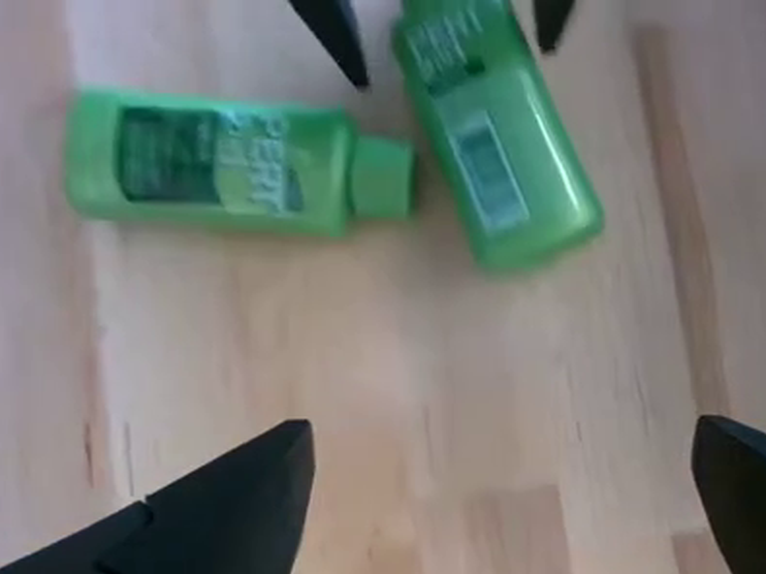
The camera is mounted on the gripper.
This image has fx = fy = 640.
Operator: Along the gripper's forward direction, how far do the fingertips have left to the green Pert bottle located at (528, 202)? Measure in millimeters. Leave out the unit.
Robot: 73
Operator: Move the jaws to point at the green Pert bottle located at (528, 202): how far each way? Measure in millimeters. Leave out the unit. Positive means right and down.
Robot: 7, -33
